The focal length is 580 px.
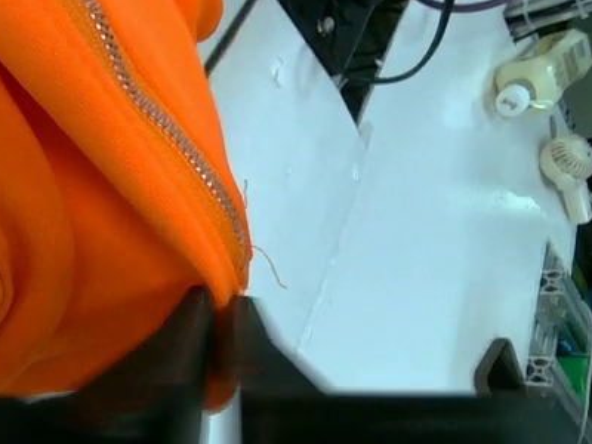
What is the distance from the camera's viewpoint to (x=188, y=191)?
13.6 centimetres

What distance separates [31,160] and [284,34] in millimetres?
268

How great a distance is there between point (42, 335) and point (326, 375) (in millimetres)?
268

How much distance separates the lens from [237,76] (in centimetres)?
34.3

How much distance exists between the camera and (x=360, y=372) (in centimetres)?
41.7

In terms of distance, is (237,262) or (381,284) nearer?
(237,262)

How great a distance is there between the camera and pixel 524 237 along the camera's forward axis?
699mm

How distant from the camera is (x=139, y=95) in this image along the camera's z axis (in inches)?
5.26

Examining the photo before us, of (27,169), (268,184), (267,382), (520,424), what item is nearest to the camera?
(520,424)

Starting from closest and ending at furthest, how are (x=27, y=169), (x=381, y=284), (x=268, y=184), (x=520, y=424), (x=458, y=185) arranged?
(x=520, y=424) → (x=27, y=169) → (x=268, y=184) → (x=381, y=284) → (x=458, y=185)

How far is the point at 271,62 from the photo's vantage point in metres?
0.369

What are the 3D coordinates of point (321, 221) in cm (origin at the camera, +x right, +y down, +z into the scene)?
(1.7, 0.0, 39.6)

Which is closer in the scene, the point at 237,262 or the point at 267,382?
the point at 267,382

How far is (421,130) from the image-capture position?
52.9 cm

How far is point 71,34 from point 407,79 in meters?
0.422

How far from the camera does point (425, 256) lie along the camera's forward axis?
51.1 cm

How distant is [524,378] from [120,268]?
1.969ft

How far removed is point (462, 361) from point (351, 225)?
0.207 m

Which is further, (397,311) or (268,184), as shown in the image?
(397,311)

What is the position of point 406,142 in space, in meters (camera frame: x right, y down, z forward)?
(0.092, -0.067, 0.504)

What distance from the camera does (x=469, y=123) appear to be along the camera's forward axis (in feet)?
2.026

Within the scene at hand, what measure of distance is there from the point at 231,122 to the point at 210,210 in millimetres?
202

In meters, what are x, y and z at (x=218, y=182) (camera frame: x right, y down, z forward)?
(-0.019, -0.010, 0.143)
